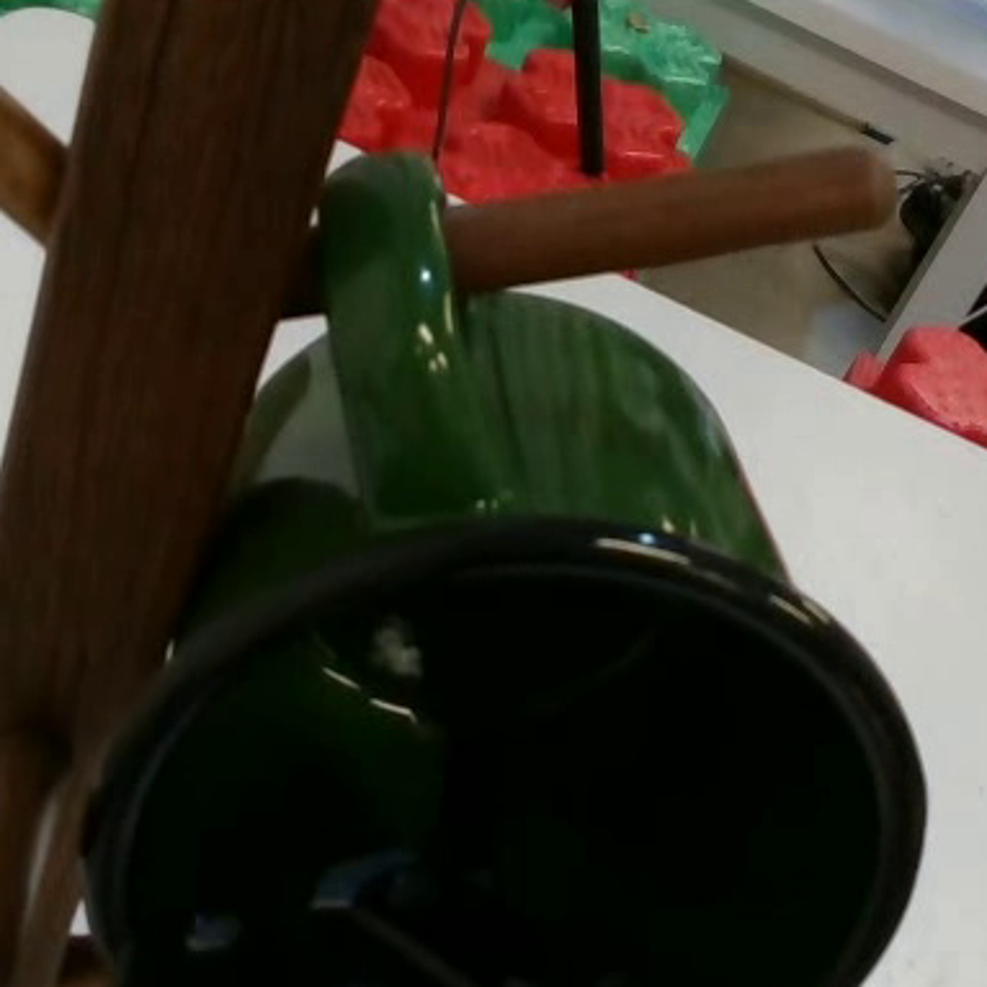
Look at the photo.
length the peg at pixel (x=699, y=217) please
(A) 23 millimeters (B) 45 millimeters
(B)
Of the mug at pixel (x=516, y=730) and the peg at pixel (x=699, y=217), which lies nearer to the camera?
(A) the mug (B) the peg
(B)
